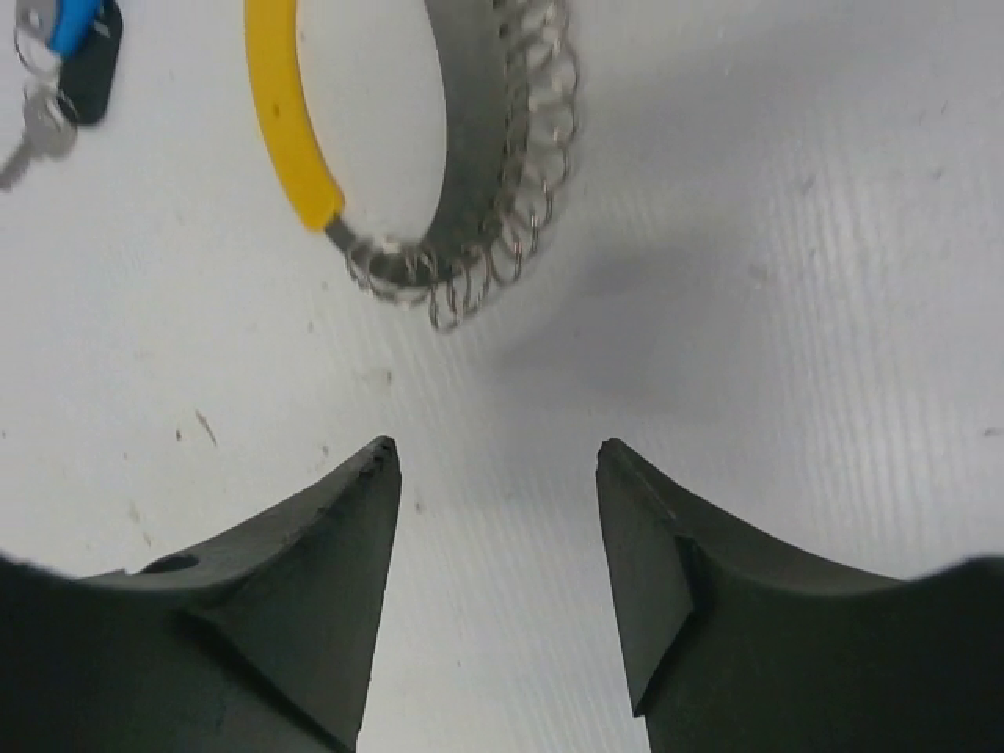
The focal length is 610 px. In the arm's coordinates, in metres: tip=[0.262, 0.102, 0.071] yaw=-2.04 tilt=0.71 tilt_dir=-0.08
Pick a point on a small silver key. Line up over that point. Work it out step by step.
Small silver key: pixel (50, 134)
Spot straight below the gripper: (551, 399)
Gap right in the picture ≈ -0.203 m
Gap up in the picture ≈ 0.091 m
Picture right, in the arm's axes = (cos(yaw), sin(yaw)) = (cos(-2.04), sin(-2.04)) = (-0.452, -0.892)
Picture up, in the arm's axes = (-sin(yaw), cos(yaw)) = (0.892, -0.452)
Move = gap right · picture right + gap up · picture up = -0.203 · (-0.452, -0.892) + 0.091 · (0.892, -0.452) = (0.173, 0.140) m
Target = tip + move = (0.262, 0.102) + (0.173, 0.140) = (0.435, 0.242) m
Length of the move = √(0.173² + 0.140²) = 0.223 m
Already lined up (within 0.02 m)? 0.223 ≥ 0.02, so no
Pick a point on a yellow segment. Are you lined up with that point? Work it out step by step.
Yellow segment: pixel (311, 189)
Spot straight below the gripper: (551, 399)
Gap right in the picture ≈ -0.084 m
Gap up in the picture ≈ 0.067 m
Picture right, in the arm's axes = (cos(yaw), sin(yaw)) = (cos(-2.04), sin(-2.04)) = (-0.452, -0.892)
Picture up, in the arm's axes = (-sin(yaw), cos(yaw)) = (0.892, -0.452)
Move = gap right · picture right + gap up · picture up = -0.084 · (-0.452, -0.892) + 0.067 · (0.892, -0.452) = (0.098, 0.045) m
Target = tip + move = (0.262, 0.102) + (0.098, 0.045) = (0.360, 0.147) m
Length of the move = √(0.098² + 0.045²) = 0.108 m
Lined up (within 0.02 m)? 0.108 ≥ 0.02, so no
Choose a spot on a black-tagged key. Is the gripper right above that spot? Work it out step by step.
Black-tagged key: pixel (88, 71)
Spot straight below the gripper: (551, 399)
Gap right in the picture ≈ -0.176 m
Gap up in the picture ≈ 0.110 m
Picture right, in the arm's axes = (cos(yaw), sin(yaw)) = (cos(-2.04), sin(-2.04)) = (-0.452, -0.892)
Picture up, in the arm's axes = (-sin(yaw), cos(yaw)) = (0.892, -0.452)
Move = gap right · picture right + gap up · picture up = -0.176 · (-0.452, -0.892) + 0.110 · (0.892, -0.452) = (0.178, 0.107) m
Target = tip + move = (0.262, 0.102) + (0.178, 0.107) = (0.440, 0.209) m
Length of the move = √(0.178² + 0.107²) = 0.208 m
Lined up (within 0.02 m)? 0.208 ≥ 0.02, so no
